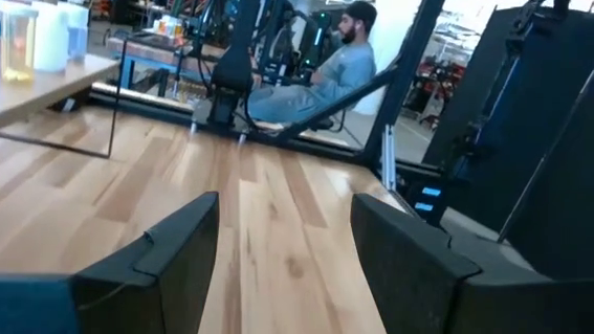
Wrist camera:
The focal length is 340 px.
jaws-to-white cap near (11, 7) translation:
left: 210 mm; up: 71 mm; forward: 193 mm
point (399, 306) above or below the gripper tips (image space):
below
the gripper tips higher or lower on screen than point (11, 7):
lower
